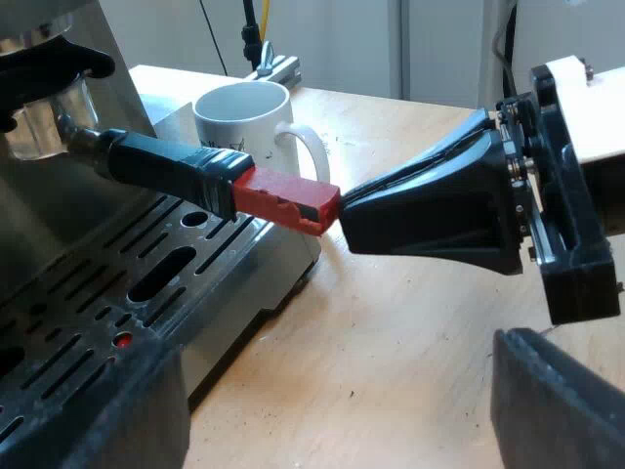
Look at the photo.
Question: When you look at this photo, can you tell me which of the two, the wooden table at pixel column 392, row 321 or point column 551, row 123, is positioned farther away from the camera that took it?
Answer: The wooden table at pixel column 392, row 321

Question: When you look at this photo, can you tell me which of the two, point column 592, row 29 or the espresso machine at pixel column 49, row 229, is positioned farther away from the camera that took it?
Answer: Point column 592, row 29

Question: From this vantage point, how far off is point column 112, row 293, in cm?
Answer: 36.4 centimeters

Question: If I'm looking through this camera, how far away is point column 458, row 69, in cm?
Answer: 123.6 centimeters

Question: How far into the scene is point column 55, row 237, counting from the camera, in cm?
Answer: 39.3 centimeters

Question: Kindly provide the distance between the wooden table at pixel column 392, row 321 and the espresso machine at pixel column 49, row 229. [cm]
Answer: 23.4 centimeters

